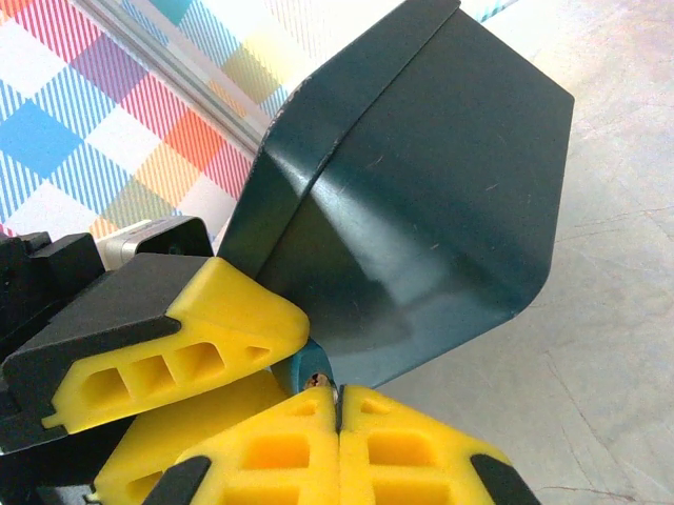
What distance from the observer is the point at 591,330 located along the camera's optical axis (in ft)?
0.55

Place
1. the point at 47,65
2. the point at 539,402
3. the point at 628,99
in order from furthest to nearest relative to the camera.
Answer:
the point at 47,65 → the point at 628,99 → the point at 539,402

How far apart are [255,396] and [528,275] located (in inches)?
3.21

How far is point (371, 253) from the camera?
0.11 metres

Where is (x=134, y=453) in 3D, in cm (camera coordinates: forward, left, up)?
(11.2, 5.4, -5.4)

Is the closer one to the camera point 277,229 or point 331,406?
point 331,406

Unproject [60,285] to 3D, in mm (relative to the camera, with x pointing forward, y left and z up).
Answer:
(130, 86, -10)

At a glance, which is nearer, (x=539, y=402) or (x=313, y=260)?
(x=313, y=260)

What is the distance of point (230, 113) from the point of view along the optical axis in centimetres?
78.9

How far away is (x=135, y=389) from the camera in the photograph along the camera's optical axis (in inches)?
4.03

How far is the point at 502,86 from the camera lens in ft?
0.45

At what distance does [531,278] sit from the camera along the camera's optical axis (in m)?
0.10

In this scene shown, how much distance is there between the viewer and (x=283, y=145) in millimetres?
98

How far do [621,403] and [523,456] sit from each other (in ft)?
0.13

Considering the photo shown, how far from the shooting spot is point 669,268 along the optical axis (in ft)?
0.52

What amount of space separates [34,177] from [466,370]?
0.68m

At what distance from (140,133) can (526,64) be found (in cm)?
70.4
